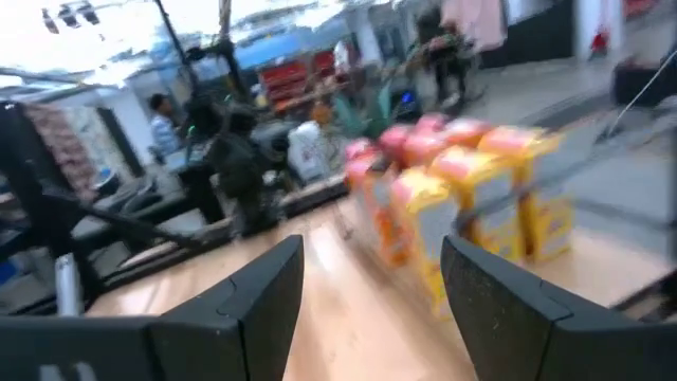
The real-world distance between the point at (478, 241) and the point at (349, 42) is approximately 447 centimeters.
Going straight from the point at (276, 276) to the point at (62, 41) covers 500 centimeters.
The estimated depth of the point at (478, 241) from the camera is 31 centimeters.
